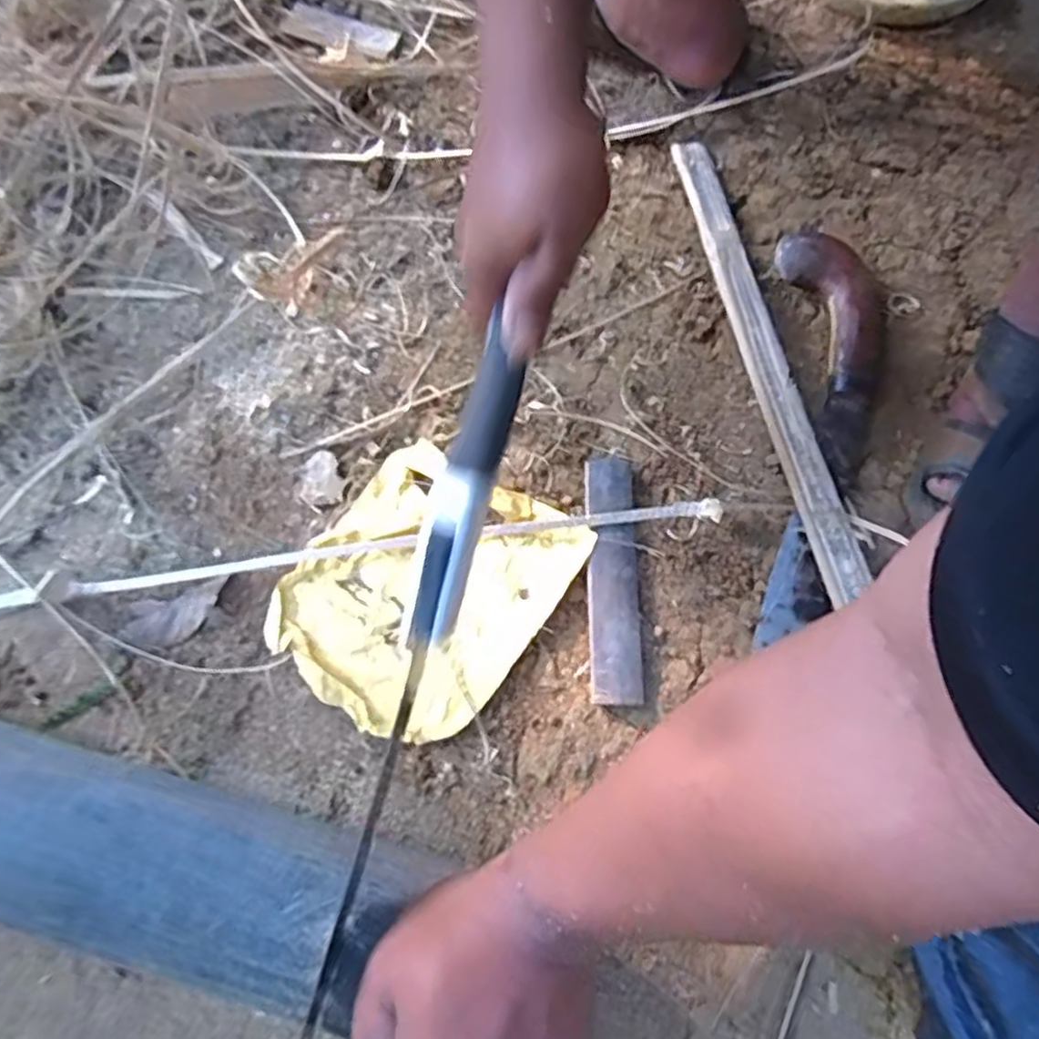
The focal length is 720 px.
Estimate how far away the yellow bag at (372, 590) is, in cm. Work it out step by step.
Opposite edges: (531, 496), (361, 733)
Real span ≈ 19.3 cm
Span in the image = √((531 - 361)² + (733 - 496)²) = 292 px
Depth = focal length · real span / span in the image = 720 · 19.3 / 292 = 47.6 cm
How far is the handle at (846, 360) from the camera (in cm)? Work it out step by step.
Opposite edges: (783, 235), (848, 494)
Real span ≈ 19.3 cm
Span in the image = √((848 - 783)² + (494 - 235)²) = 267 px
Depth = focal length · real span / span in the image = 720 · 19.3 / 267 = 52.0 cm
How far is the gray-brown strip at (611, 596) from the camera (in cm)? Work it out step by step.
Opposite edges: (606, 453), (617, 707)
Real span ≈ 16.7 cm
Span in the image = √((617 - 606)² + (707 - 453)²) = 254 px
Depth = focal length · real span / span in the image = 720 · 16.7 / 254 = 47.3 cm
